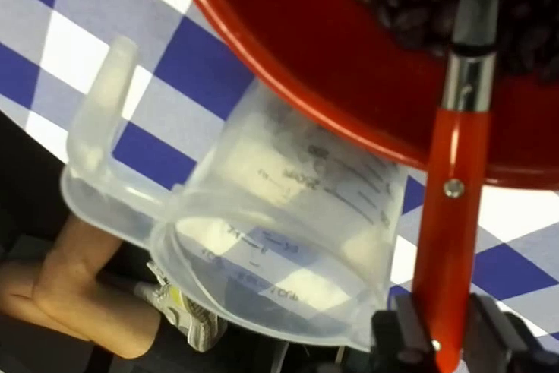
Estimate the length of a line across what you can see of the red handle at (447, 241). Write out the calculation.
Physical size ≈ 1.6 cm
Endpoints: (419, 238), (474, 245)
Size in the image = √((474 − 419)² + (245 − 238)²) = 55 px
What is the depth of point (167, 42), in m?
0.232
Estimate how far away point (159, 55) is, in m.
0.240
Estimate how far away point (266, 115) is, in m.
0.187
